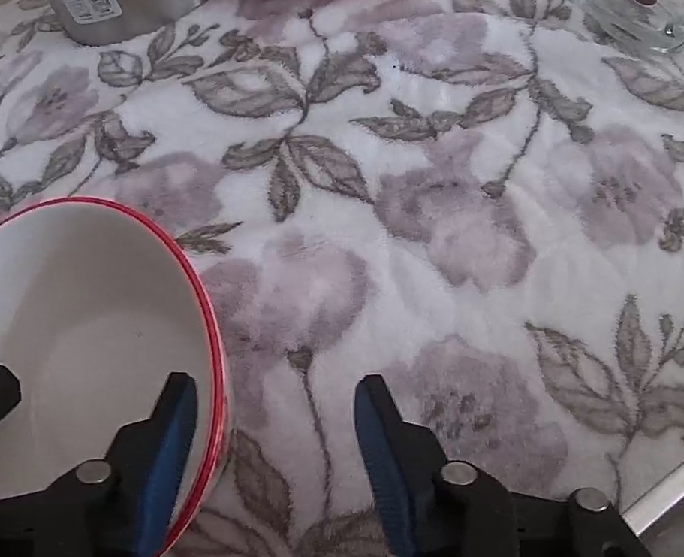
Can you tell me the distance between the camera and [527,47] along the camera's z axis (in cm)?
20.0

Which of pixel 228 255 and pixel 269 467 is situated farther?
pixel 228 255

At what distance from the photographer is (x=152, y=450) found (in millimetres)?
78

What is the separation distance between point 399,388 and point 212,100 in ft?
0.500

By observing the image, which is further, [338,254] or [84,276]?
[338,254]

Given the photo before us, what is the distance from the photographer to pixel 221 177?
0.184m

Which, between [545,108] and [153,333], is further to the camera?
[545,108]

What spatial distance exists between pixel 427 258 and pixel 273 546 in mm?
113

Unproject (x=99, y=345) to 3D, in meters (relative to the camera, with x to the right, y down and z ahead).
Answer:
(-0.093, 0.027, 0.160)

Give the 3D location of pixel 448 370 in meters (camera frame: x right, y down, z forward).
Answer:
(0.036, 0.031, 0.151)

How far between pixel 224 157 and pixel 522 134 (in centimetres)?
13.0

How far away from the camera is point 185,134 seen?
0.638ft

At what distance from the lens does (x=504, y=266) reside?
0.537 feet

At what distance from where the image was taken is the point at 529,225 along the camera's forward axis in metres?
0.169

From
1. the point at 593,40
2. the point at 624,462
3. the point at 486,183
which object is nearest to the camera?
the point at 624,462

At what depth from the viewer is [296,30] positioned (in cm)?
21.7

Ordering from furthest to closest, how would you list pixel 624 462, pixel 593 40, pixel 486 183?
pixel 593 40 > pixel 486 183 > pixel 624 462

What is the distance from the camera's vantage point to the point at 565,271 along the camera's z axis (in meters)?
0.161

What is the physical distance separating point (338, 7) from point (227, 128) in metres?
0.099

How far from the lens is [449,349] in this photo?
15.4 centimetres

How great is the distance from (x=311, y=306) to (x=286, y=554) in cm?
8.6

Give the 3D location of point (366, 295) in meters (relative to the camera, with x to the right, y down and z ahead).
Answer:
(0.009, 0.006, 0.163)

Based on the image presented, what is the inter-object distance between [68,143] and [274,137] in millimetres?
113
